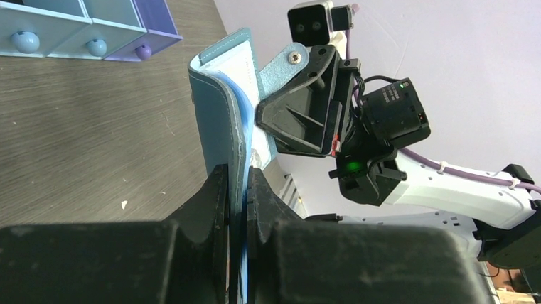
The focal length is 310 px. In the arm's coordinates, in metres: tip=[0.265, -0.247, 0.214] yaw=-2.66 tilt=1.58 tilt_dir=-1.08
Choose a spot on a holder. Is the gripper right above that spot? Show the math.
Holder: pixel (220, 112)
Spot straight below the gripper: (12, 251)
Gap right in the image ≈ -0.029 m (measured parallel to the ground, though from here the point appears right of the landing spot)
Gap up in the image ≈ 0.009 m
Image right, in the arm's axes = (cos(yaw), sin(yaw)) = (cos(-2.66), sin(-2.66)) = (-0.886, -0.463)
Image up, in the arm's axes = (-sin(yaw), cos(yaw)) = (0.463, -0.886)
Move = gap right × image right + gap up × image up = -0.029 × (-0.886, -0.463) + 0.009 × (0.463, -0.886) = (0.030, 0.005) m
Target = tip + move = (0.265, -0.247) + (0.030, 0.005) = (0.295, -0.242) m
Distance to move = √(0.030² + 0.005²) = 0.030 m
Lined up (within 0.02 m)? 0.030 ≥ 0.02, so no
